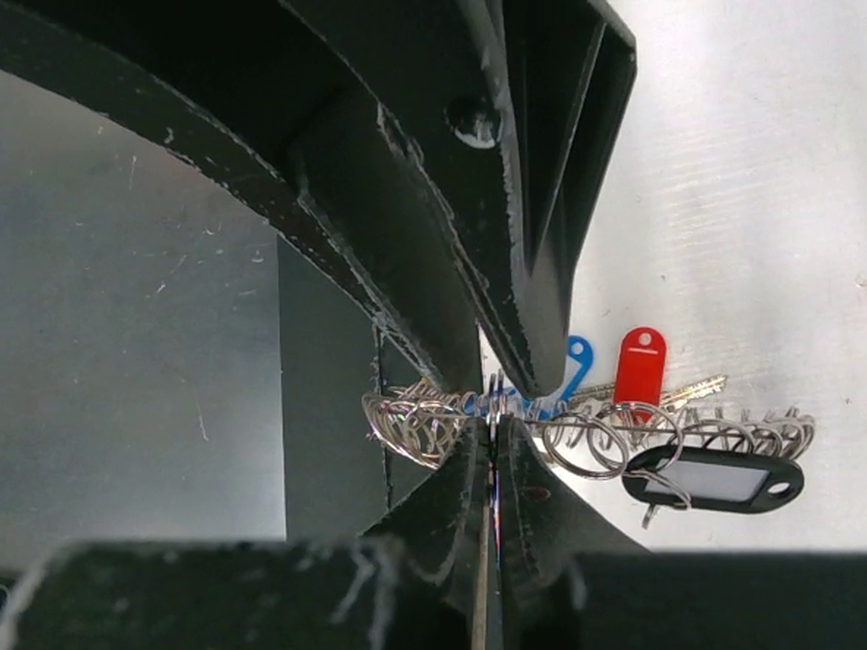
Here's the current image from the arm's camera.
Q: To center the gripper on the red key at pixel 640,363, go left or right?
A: The answer is right.
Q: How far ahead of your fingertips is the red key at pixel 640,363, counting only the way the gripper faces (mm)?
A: It's 110 millimeters.
